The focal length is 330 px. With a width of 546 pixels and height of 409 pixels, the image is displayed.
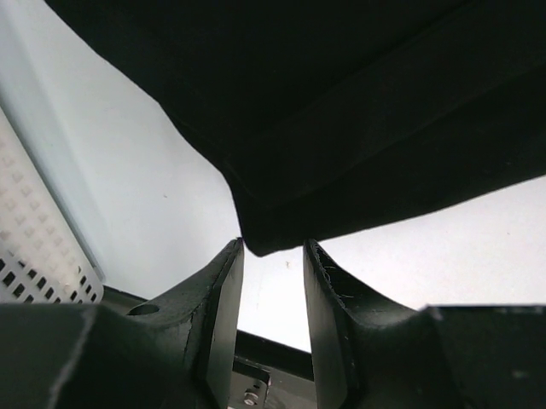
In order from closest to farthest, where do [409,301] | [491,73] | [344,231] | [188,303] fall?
[188,303]
[491,73]
[344,231]
[409,301]

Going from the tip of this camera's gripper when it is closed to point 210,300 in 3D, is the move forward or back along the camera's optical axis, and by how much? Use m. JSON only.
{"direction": "back", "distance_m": 0.064}

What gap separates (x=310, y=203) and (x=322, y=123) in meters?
0.04

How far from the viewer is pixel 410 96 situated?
12.0cm

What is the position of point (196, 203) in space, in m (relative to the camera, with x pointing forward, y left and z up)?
(0.199, 0.047, 0.002)

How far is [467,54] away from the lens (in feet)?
0.36

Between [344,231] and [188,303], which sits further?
[344,231]

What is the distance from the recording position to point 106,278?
0.28m

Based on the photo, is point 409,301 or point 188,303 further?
point 409,301

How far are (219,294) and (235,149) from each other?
3.08 inches

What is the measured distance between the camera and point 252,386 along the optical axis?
317mm

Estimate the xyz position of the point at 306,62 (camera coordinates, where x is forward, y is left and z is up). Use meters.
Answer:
(0.127, -0.012, 0.055)

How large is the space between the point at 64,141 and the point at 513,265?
0.26 metres

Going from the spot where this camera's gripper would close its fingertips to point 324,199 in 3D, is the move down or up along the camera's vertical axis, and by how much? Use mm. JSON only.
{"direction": "up", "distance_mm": 21}

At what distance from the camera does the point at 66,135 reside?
0.19m

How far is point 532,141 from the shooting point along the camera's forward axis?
0.387 ft

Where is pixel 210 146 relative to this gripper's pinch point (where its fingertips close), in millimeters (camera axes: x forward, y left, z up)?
(7, 29, 46)

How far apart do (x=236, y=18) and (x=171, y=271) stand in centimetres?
18.6

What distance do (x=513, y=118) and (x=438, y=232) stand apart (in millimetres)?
65

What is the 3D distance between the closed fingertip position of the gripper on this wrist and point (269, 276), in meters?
0.08

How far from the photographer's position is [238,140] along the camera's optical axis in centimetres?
15.2

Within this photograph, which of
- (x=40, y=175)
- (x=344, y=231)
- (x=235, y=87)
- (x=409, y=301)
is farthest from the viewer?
(x=40, y=175)

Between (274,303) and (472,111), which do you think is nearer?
(472,111)

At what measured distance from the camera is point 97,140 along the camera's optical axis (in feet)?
0.62

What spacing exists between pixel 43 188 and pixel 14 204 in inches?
0.96

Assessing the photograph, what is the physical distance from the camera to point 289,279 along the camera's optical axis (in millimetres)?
219

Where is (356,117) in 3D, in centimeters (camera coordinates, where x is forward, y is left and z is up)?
(13.0, -3.1, 3.5)
